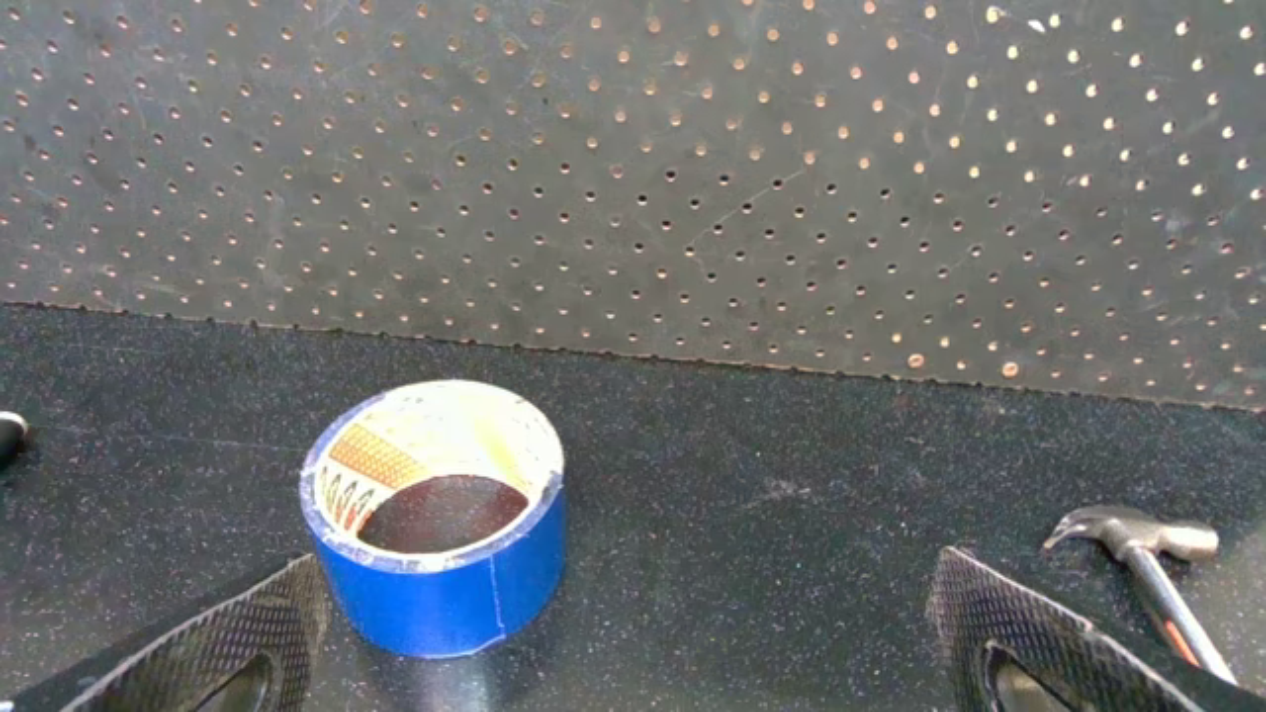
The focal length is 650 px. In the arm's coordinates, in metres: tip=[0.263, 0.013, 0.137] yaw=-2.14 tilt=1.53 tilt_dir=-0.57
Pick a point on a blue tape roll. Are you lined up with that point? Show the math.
Blue tape roll: pixel (438, 519)
Going straight down, the gripper lands: below the image
Error right in the image ≈ -0.082 m
Error up in the image ≈ 0.110 m
Image right, in the arm's axes = (cos(yaw), sin(yaw)) = (cos(-2.14), sin(-2.14)) = (-0.539, -0.842)
Image up, in the arm's axes = (-sin(yaw), cos(yaw)) = (0.842, -0.539)
Move = error right × image right + error up × image up = -0.082 × (-0.539, -0.842) + 0.110 × (0.842, -0.539) = (0.137, 0.010) m
New position = tip + move = (0.263, 0.013) + (0.137, 0.010) = (0.400, 0.023) m
Length of the move = √(0.137² + 0.010²) = 0.137 m
Lined up (within 0.02 m)? 0.137 ≥ 0.02, so no
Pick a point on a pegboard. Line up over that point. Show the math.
Pegboard: pixel (633, 178)
Going straight down, the gripper lands: below the image
Error right in the image ≈ -0.014 m
Error up in the image ≈ 0.244 m
Image right, in the arm's axes = (cos(yaw), sin(yaw)) = (cos(-2.14), sin(-2.14)) = (-0.539, -0.842)
Image up, in the arm's axes = (-sin(yaw), cos(yaw)) = (0.842, -0.539)
Move = error right × image right + error up × image up = -0.014 × (-0.539, -0.842) + 0.244 × (0.842, -0.539) = (0.213, -0.120) m
New position = tip + move = (0.263, 0.013) + (0.213, -0.120) = (0.476, -0.107) m
Length of the move = √(0.213² + (-0.120)²) = 0.244 m
Lined up before the move (within 0.02 m)? 0.244 ≥ 0.02, so no
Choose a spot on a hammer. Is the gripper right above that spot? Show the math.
Hammer: pixel (1136, 550)
Going straight down, the gripper lands: below the image
Error right in the image ≈ 0.198 m
Error up in the image ≈ 0.109 m
Image right, in the arm's axes = (cos(yaw), sin(yaw)) = (cos(-2.14), sin(-2.14)) = (-0.539, -0.842)
Image up, in the arm's axes = (-sin(yaw), cos(yaw)) = (0.842, -0.539)
Move = error right × image right + error up × image up = 0.198 × (-0.539, -0.842) + 0.109 × (0.842, -0.539) = (-0.015, -0.225) m
New position = tip + move = (0.263, 0.013) + (-0.015, -0.225) = (0.248, -0.212) m
Length of the move = √((-0.015)² + (-0.225)²) = 0.225 m
Lined up (within 0.02 m)? 0.225 ≥ 0.02, so no
